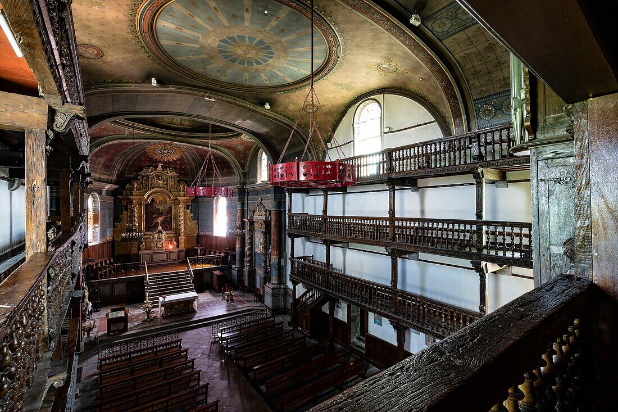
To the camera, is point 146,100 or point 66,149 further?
point 146,100

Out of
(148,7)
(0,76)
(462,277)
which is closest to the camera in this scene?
(0,76)

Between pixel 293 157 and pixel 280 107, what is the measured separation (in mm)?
3327

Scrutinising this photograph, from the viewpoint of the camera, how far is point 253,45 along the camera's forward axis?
7266 millimetres

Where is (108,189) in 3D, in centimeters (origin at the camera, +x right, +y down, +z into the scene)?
(-1229, -103, 1817)

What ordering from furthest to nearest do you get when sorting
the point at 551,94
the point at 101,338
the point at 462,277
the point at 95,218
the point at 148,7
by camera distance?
1. the point at 95,218
2. the point at 101,338
3. the point at 462,277
4. the point at 148,7
5. the point at 551,94

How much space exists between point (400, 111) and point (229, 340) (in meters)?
10.5

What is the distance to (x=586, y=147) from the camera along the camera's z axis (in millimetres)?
2084

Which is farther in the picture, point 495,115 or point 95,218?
point 95,218

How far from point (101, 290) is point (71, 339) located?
1175 cm

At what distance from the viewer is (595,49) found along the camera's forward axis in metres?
1.44

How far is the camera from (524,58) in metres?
1.51

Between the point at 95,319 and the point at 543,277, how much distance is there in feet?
57.2

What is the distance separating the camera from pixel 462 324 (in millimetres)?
7000

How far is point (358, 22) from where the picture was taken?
6.42m

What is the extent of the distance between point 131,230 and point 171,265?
11.0ft

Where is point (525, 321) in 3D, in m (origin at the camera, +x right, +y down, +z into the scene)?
(0.99, 0.52, 1.35)

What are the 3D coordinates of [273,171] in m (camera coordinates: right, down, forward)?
(-0.64, -0.62, 5.30)

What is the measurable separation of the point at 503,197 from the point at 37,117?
351 inches

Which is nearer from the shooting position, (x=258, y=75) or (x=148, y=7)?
(x=148, y=7)

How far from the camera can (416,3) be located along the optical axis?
19.1 feet

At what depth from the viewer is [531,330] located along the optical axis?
1.27 meters

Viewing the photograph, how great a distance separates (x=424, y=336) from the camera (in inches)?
365
